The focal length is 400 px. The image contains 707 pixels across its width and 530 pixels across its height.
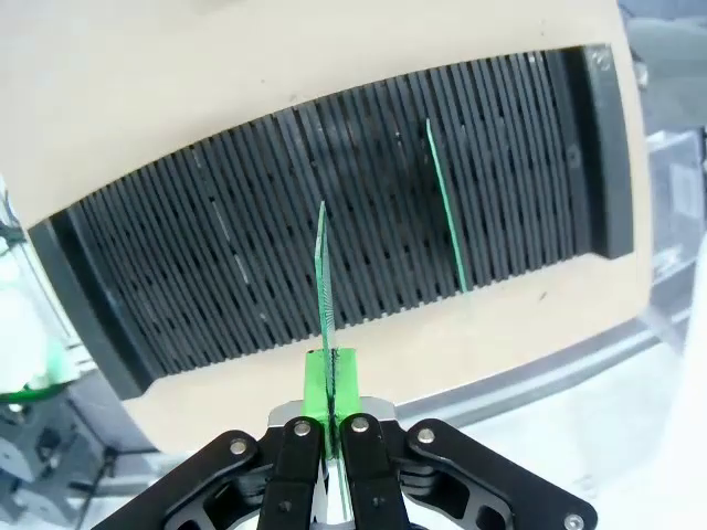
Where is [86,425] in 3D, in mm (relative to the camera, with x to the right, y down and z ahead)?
(-1359, 775, 1601)

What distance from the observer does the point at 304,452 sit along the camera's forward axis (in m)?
0.090

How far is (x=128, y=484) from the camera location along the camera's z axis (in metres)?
1.658

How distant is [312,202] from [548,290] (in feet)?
0.772

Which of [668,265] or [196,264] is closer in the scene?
[196,264]

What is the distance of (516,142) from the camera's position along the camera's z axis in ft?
0.901

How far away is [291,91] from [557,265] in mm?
277

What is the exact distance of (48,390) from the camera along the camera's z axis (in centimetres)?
51.0

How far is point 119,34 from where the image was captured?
0.783ft

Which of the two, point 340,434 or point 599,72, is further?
point 599,72

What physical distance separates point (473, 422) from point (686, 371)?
48.18 inches

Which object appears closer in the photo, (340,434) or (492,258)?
(340,434)

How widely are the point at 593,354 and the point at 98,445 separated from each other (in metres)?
2.518

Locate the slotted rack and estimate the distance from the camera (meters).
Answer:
(221, 276), 0.301 meters

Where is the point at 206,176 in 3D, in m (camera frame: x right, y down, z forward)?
(-0.108, -0.070, 0.271)

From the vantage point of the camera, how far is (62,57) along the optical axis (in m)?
0.238

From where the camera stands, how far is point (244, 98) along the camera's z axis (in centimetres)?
27.1

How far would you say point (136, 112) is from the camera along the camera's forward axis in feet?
0.872
